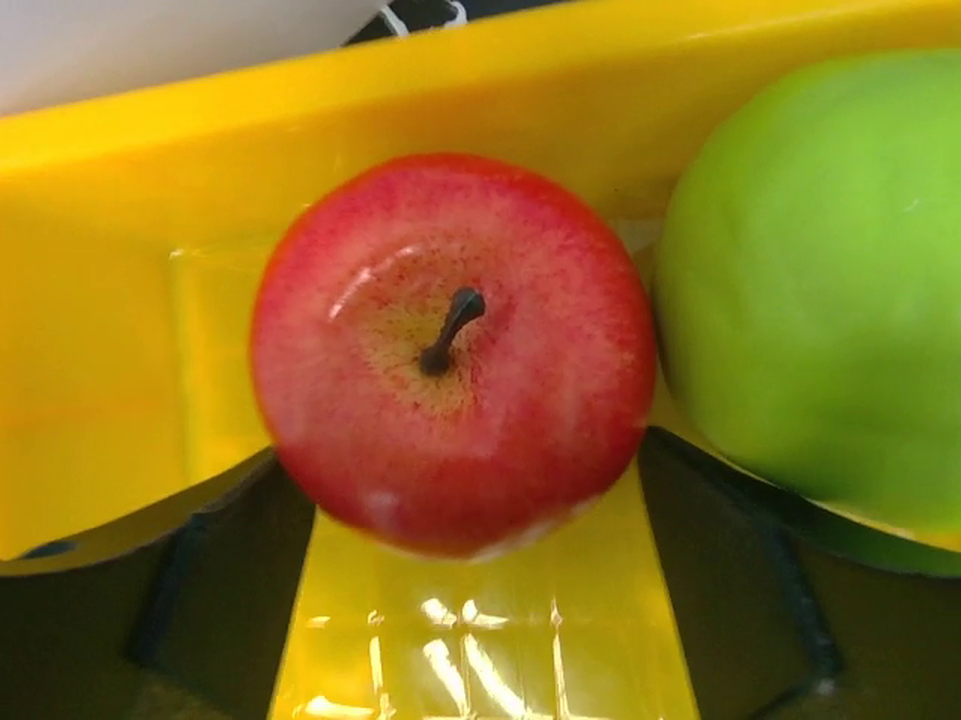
(1) If the bright red fruit seen at column 455, row 453 started tipping sideways toward the lime green fruit seen at column 808, row 266, which side of the bright red fruit seen at column 455, row 453, left or right as the camera sees it, would need a brace?
Solution: Right.
(2) If an outpainting tool extended the scene outward past the bright red fruit seen at column 455, row 453, away from the lime green fruit seen at column 808, row 266, which border would grow, right or left?
Solution: Left.
